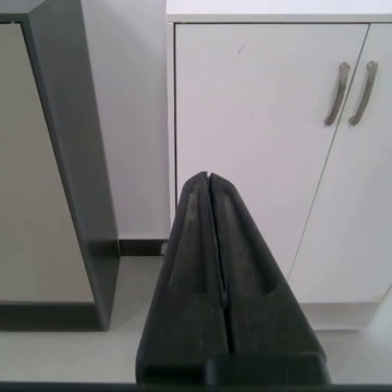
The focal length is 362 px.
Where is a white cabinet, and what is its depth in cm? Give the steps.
Position in the image: (268, 152)
Edges: (175, 149), (328, 149)
Span in pixels = 328 − 175 = 153 px
Actual span ≈ 23.8 cm
Distance from the camera = focal length × actual span / span in pixels = 362 × 23.8 / 153 = 56.3 cm
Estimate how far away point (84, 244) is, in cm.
70.3
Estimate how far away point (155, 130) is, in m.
0.849
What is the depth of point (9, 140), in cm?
54.5
